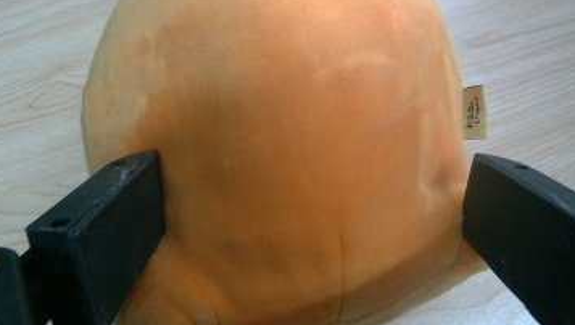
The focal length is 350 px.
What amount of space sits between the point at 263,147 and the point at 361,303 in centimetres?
4.6

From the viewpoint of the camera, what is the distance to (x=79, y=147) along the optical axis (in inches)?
7.07

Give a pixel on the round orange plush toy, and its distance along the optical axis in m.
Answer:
(277, 143), 0.079 m

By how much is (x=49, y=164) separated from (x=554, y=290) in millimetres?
207

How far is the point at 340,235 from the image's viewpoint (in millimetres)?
82

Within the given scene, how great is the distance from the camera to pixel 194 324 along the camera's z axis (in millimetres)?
88

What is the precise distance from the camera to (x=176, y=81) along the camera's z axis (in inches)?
3.30

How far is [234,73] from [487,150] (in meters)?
0.146

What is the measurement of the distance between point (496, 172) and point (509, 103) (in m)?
0.121

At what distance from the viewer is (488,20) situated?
202mm

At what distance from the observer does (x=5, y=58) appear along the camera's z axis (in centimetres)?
20.3

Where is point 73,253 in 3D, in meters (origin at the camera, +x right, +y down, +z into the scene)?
(-0.037, 0.016, 0.059)

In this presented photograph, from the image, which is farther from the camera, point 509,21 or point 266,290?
point 509,21

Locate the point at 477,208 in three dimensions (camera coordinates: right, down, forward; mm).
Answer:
(50, 12, 92)

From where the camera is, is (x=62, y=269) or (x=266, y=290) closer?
(x=62, y=269)

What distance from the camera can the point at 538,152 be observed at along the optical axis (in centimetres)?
17.2

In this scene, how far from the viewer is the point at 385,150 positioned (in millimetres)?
83

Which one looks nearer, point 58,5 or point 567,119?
point 567,119
